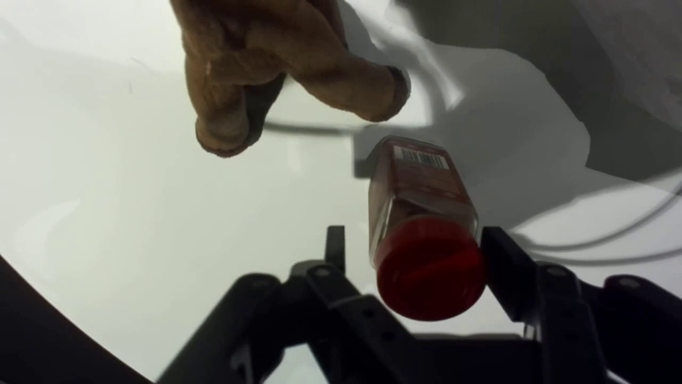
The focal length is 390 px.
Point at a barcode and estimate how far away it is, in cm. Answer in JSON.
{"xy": [417, 156], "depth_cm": 21.6}
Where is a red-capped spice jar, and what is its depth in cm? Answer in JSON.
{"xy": [424, 254], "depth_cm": 15.5}
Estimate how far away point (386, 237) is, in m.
0.168
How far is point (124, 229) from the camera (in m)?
0.285
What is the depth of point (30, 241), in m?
0.294
